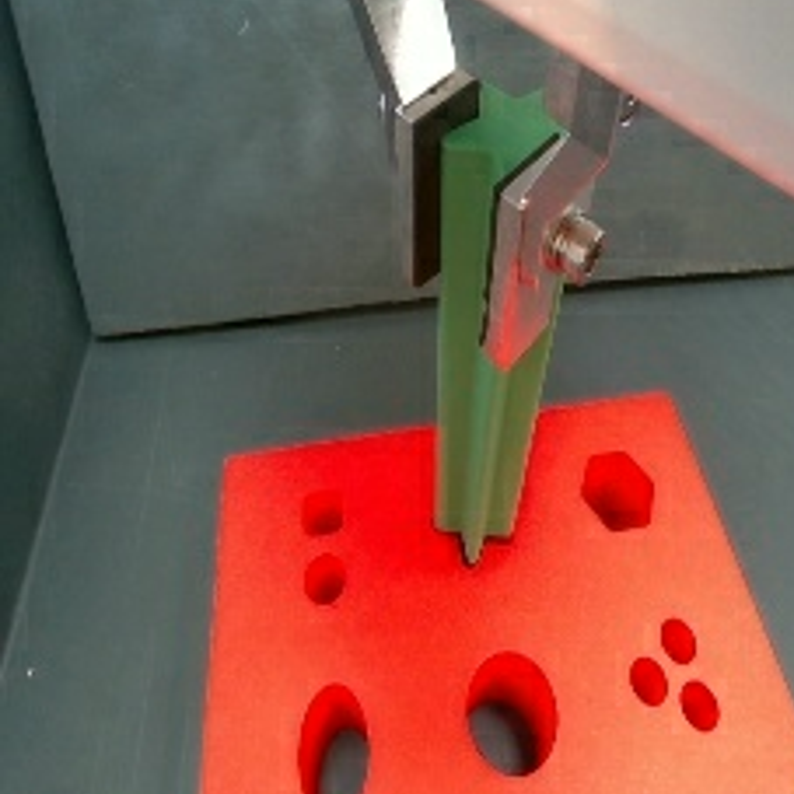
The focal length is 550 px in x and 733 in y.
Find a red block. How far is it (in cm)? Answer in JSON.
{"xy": [620, 620], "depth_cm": 23.3}
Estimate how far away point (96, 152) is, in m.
0.347
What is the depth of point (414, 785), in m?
0.201
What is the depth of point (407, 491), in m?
0.261
